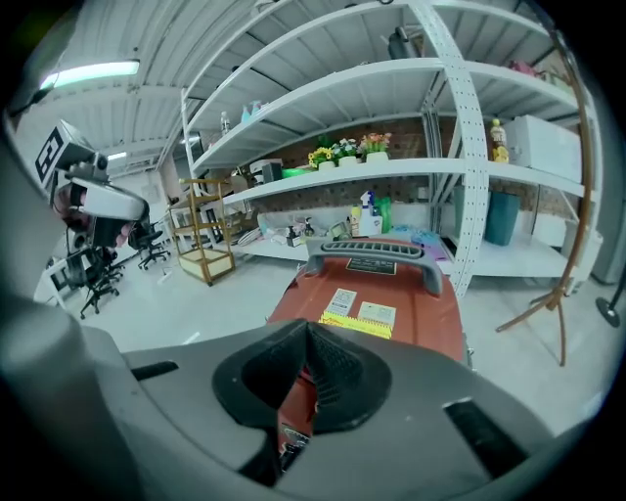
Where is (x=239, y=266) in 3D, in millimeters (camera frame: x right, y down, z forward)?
(-641, 149, 1286)

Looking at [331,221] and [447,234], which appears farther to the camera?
[331,221]

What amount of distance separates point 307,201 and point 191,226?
125.9 cm

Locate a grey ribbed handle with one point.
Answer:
(372, 250)

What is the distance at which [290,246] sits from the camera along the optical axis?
0.996 metres

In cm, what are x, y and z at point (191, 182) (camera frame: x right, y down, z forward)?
(-79.4, -45.8, 79.6)

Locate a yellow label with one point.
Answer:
(354,321)

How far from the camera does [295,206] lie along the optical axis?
5.008 feet

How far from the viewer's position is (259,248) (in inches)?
43.93

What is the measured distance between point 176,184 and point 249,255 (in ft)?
11.513

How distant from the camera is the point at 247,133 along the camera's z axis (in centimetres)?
82.9

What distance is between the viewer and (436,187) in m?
0.819

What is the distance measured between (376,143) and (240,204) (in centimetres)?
149.9

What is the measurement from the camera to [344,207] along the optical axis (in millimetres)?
1264

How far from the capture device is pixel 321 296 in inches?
6.18

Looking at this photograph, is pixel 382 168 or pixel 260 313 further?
pixel 260 313

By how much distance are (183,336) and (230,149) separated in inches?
53.71

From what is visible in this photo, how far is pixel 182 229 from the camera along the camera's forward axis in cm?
113.6
